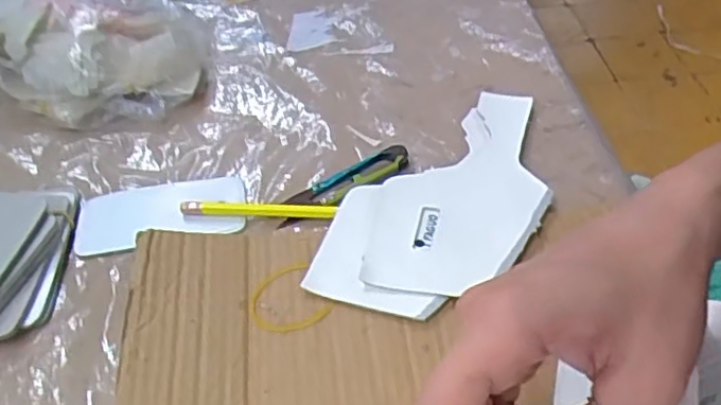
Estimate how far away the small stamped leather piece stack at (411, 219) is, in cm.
41.4
